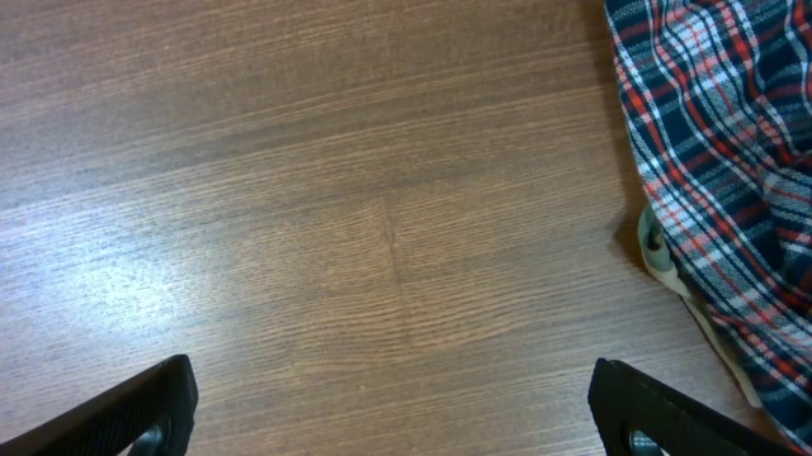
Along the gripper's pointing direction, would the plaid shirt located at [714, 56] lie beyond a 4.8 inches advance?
yes
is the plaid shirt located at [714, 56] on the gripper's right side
yes
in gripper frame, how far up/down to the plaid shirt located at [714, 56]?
up: 2.5 inches
